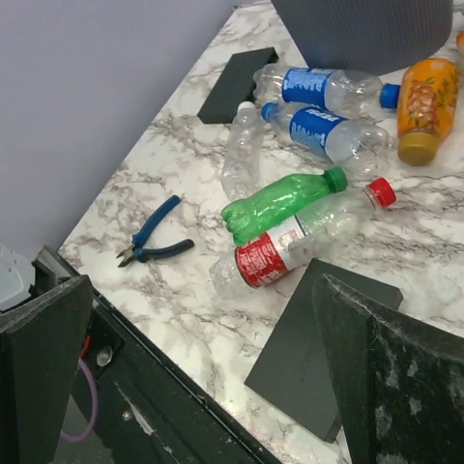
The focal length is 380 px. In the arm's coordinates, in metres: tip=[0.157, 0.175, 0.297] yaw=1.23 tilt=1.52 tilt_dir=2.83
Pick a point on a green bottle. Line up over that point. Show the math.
Green bottle: at (290, 203)
Where the gripper would land: (374, 412)
Error right in the image ≈ -0.030 m
Error up in the image ≈ 0.230 m
Image right, in the arm's axes = (cos(yaw), sin(yaw)) = (cos(1.23), sin(1.23)) = (0.334, 0.942)
Image up, in the arm's axes = (-sin(yaw), cos(yaw)) = (-0.942, 0.334)
Move = error right · image right + error up · image up = -0.030 · (0.334, 0.942) + 0.230 · (-0.942, 0.334) = (-0.227, 0.049) m
Goal = tip + move = (0.157, 0.175) + (-0.227, 0.049) = (-0.070, 0.224) m
Length of the move = √((-0.227)² + 0.049²) = 0.232 m
Lined up to begin with (within 0.02 m)? 0.232 ≥ 0.02, so no
